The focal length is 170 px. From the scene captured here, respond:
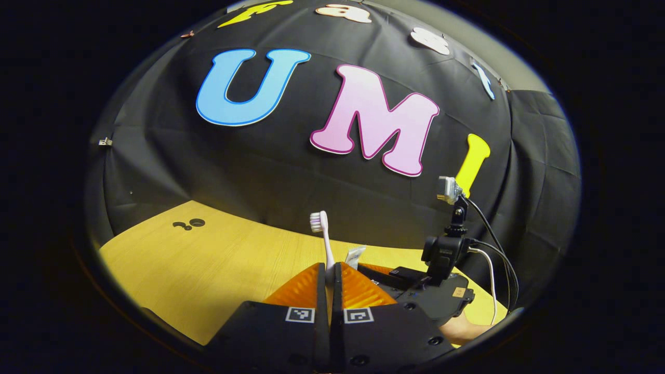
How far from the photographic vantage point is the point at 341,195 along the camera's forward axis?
498 mm

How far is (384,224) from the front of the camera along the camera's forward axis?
1.856 feet

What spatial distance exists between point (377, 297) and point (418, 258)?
0.643 m

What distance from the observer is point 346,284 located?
97mm

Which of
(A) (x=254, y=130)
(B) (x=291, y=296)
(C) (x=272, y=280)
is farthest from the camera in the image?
(A) (x=254, y=130)

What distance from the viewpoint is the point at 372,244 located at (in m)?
0.609

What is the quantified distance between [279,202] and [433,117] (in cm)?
58.5

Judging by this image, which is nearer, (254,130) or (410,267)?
(254,130)

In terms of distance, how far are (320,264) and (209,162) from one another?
490mm

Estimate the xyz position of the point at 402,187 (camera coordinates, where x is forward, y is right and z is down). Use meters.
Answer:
(0.505, 0.227, -0.011)

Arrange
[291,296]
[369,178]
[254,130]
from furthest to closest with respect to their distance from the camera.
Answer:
[369,178] → [254,130] → [291,296]

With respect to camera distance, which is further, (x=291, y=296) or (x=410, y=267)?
(x=410, y=267)

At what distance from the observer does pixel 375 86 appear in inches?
14.32

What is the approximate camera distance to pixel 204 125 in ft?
1.132

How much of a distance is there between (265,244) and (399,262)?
1.511 feet

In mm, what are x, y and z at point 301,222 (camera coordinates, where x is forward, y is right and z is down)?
(538, -102, 118)

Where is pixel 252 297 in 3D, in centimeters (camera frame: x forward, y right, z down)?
(23.2, -15.5, 23.7)

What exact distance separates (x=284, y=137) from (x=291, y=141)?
0.071 feet

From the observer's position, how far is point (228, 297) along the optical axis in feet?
0.671

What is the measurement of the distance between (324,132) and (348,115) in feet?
0.275

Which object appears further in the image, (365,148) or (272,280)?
(365,148)

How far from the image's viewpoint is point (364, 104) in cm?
38.4

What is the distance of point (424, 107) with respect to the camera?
1.309 feet
